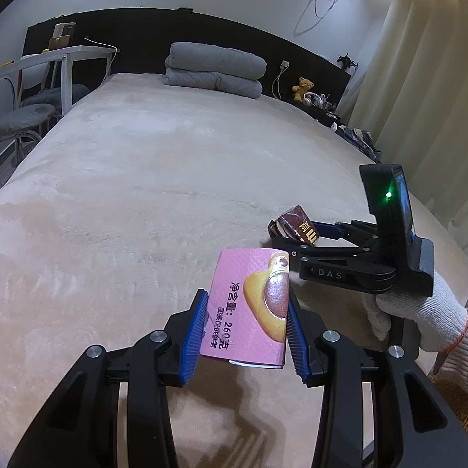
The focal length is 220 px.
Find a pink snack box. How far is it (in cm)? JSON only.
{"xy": [248, 302], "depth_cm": 10.3}
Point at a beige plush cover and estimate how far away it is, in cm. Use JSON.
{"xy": [102, 238], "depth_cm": 19.7}
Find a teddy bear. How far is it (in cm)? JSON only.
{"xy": [306, 85], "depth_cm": 163.7}
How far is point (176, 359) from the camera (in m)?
0.067
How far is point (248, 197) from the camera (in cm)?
32.8
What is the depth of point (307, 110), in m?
1.638
